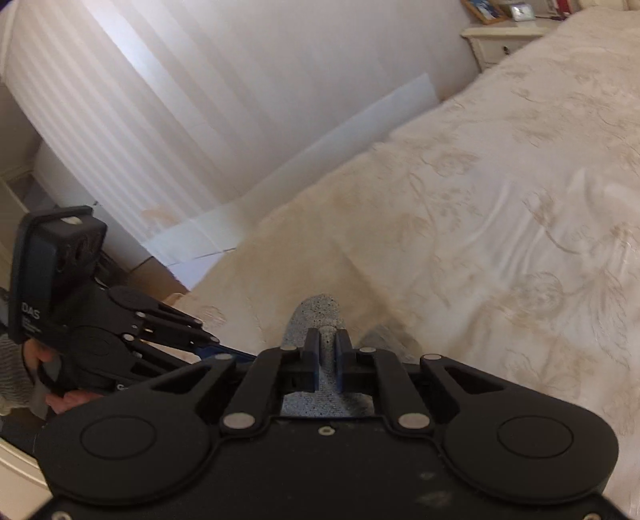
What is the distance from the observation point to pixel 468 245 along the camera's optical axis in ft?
0.79

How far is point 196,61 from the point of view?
0.71 metres

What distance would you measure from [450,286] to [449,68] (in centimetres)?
129.4

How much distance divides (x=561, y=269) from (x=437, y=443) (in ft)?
0.67

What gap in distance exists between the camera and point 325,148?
3.436 feet

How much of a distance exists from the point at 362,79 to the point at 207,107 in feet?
1.88

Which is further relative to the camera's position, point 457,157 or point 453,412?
point 457,157

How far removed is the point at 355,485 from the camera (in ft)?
0.13

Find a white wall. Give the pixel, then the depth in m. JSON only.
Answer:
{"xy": [199, 100], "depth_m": 0.781}

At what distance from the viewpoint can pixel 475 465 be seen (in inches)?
1.58

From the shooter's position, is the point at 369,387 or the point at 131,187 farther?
the point at 131,187

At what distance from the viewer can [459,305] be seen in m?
0.21

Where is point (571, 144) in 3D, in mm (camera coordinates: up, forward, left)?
(134, 227, -268)

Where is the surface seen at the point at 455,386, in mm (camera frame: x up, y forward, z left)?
(-31, 68, -33)

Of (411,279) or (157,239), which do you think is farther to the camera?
(157,239)

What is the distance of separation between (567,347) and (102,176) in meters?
1.60

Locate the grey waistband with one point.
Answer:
[315, 312]

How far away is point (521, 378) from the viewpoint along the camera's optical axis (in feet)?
0.52

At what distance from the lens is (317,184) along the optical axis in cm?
45.4

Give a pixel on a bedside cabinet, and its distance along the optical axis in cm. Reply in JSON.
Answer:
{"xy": [499, 40], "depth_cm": 85.9}
